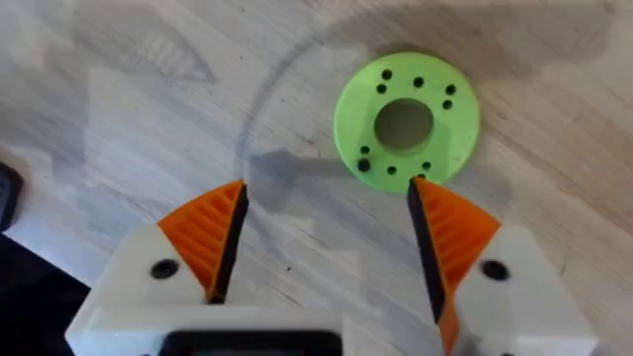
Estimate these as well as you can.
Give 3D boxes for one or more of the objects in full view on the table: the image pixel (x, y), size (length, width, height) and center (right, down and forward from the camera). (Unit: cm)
1. green plastic ring: [452, 138]; [8.5, 8.2, 2.4]; [5.5, -3.5, 22.6] cm

